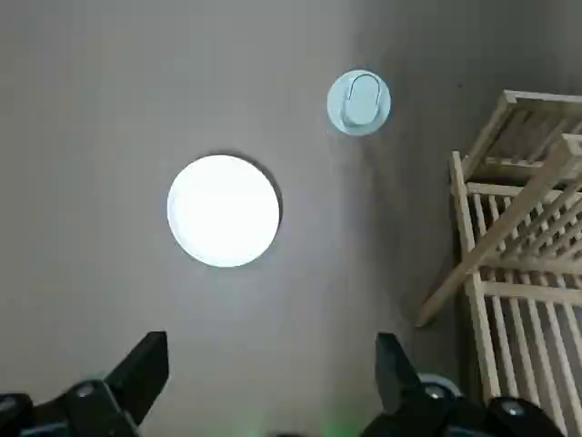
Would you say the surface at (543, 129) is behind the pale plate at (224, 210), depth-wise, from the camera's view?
no
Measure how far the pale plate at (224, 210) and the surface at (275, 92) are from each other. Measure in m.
0.208 metres
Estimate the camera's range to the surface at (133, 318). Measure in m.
0.650 metres
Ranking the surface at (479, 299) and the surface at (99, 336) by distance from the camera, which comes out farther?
the surface at (99, 336)
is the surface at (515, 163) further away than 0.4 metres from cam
yes
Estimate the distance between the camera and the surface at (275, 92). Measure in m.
0.549 metres
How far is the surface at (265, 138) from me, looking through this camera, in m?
0.567 metres
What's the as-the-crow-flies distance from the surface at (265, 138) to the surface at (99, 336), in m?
0.482 metres
